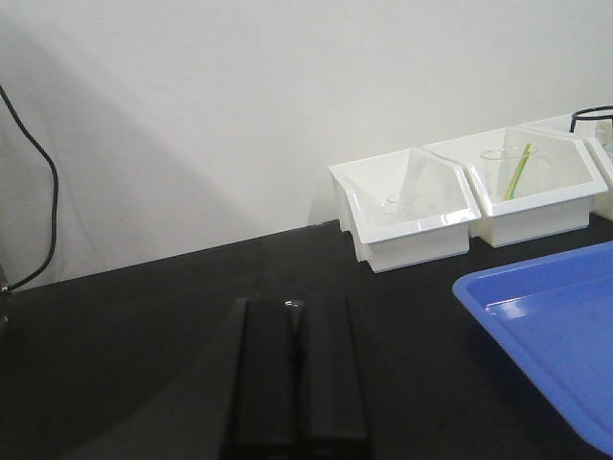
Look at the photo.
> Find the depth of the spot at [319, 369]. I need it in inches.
3.4
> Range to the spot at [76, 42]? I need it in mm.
772
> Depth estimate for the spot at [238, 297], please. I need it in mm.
644
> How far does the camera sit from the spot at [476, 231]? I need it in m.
0.647
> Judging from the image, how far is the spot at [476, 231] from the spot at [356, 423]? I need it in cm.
62.1
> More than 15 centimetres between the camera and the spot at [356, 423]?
No
